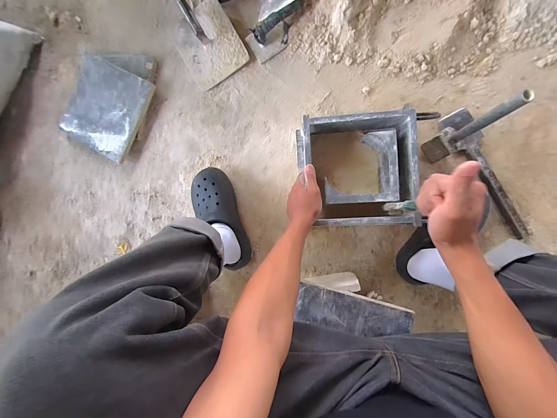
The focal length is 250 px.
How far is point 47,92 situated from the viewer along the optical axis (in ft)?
2.663

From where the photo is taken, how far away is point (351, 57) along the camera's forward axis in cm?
64.6

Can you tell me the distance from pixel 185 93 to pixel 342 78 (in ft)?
1.465

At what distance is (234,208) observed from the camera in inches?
25.04

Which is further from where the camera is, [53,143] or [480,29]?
[53,143]

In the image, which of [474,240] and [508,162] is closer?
[474,240]

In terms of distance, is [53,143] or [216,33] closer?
[216,33]

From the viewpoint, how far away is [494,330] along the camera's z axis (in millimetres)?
280

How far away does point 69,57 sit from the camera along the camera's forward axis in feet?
2.674

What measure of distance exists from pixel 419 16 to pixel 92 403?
2.964ft

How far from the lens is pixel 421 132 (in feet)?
2.071

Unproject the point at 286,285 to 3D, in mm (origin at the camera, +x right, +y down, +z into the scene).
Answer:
(11, 103, 331)

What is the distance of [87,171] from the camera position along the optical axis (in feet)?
2.587

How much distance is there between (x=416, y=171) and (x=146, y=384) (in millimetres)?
532

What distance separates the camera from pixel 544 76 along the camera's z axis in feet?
1.970

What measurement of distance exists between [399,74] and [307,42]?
10.05 inches

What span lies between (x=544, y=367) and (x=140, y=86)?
38.11 inches

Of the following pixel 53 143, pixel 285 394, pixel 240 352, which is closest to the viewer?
pixel 240 352

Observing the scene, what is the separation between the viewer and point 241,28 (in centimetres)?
70.0

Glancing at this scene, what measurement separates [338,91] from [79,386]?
0.713m

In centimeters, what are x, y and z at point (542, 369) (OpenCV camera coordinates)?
(27.3, 16.6, 25.5)

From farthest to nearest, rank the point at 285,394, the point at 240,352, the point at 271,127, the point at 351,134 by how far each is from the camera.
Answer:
the point at 271,127 → the point at 351,134 → the point at 285,394 → the point at 240,352

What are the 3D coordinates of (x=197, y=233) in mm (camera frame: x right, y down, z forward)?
(-148, 45, 448)
